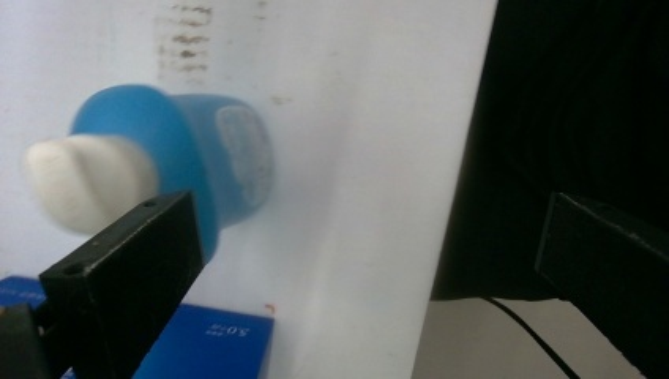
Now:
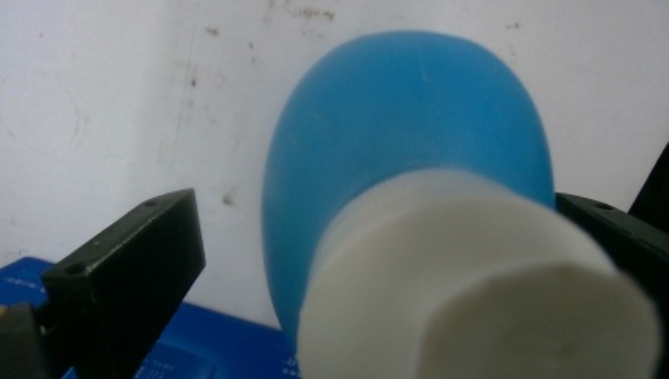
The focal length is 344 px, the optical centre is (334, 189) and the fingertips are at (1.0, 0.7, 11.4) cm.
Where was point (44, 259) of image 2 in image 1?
[27, 276]
